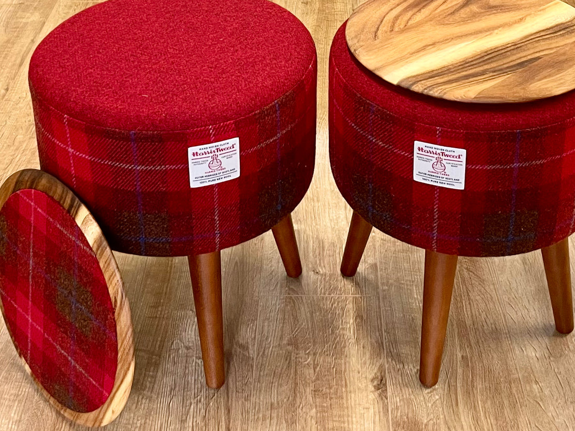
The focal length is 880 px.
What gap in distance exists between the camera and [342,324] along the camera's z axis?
145 centimetres

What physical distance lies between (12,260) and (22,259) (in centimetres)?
3

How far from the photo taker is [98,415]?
3.97 feet

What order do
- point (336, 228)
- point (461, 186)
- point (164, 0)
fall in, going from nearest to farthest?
point (461, 186), point (164, 0), point (336, 228)

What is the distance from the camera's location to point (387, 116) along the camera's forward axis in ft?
3.64

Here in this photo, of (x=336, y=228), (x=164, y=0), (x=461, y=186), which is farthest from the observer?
(x=336, y=228)

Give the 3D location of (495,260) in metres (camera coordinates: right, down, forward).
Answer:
(0.37, 0.08, 1.58)

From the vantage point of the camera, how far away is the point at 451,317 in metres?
1.46

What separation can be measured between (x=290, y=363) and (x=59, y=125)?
52 centimetres

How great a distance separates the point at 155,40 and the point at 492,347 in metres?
0.71

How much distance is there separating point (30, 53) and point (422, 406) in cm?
142

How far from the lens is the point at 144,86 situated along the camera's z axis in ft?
3.72

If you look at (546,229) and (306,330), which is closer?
(546,229)

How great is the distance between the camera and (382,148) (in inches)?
45.1

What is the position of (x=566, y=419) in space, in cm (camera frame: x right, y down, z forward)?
(41, 30, 127)

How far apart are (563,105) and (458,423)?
0.49 m

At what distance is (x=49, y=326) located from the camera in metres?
1.26

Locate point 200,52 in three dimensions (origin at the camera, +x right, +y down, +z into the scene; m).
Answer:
(-0.12, -0.22, 1.20)

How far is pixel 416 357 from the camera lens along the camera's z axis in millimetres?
1390

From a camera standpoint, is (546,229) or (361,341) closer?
(546,229)

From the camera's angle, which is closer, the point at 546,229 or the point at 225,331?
the point at 546,229

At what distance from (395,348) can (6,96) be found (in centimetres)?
116

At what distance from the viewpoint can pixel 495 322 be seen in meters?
1.45
